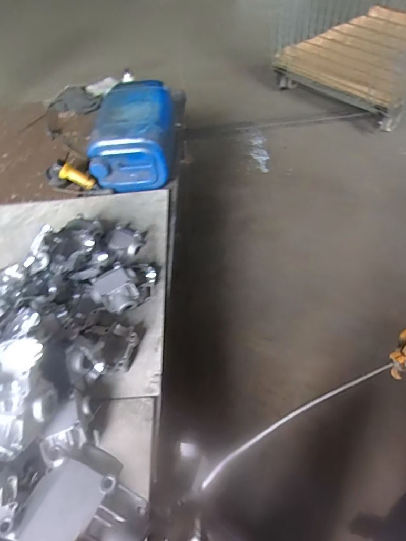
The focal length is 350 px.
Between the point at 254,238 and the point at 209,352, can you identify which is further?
the point at 254,238

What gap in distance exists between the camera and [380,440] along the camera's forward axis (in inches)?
37.88

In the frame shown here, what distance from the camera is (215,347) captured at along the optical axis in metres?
1.44

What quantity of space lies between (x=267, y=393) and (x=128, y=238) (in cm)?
78.2

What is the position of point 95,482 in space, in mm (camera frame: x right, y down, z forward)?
(-123, 244, 398)

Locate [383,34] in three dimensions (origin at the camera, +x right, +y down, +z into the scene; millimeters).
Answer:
(941, -1232, 1810)

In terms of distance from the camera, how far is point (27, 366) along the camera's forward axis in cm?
73.4

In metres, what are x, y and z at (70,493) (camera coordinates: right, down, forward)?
(-0.151, 0.255, 0.396)

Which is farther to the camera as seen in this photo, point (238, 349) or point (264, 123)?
point (264, 123)

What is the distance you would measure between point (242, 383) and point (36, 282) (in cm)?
84.0

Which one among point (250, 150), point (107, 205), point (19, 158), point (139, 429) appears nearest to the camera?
point (139, 429)

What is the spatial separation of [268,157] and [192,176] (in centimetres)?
49.9

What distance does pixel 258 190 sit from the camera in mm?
1957

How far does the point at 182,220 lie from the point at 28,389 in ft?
4.07

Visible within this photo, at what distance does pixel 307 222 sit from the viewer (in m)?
1.89

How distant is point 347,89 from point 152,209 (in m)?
1.67

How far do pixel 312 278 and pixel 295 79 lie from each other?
4.837 ft

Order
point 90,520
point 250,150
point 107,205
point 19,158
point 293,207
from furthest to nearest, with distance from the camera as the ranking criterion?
point 250,150 > point 293,207 > point 19,158 > point 107,205 > point 90,520

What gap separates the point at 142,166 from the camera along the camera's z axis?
129.6cm

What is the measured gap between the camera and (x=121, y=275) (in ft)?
3.33

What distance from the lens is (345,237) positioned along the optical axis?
6.026 feet

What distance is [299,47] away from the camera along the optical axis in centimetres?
224.7

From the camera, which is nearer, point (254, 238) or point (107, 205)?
point (107, 205)
